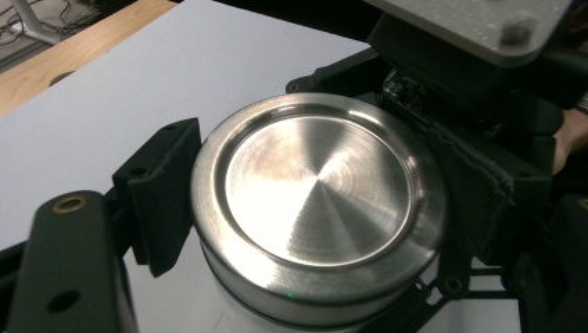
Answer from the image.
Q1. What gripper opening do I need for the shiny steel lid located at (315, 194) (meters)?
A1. 0.07 m

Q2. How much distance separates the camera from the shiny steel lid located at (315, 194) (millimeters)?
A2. 85 mm

